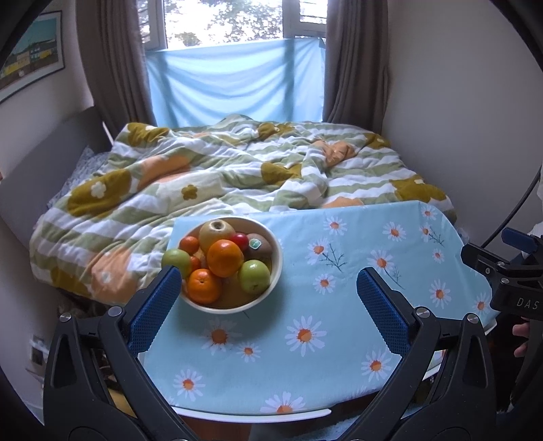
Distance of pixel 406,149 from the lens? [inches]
43 in

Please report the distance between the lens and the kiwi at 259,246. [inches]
14 in

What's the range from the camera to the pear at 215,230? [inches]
14 in

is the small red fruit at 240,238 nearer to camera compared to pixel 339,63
yes

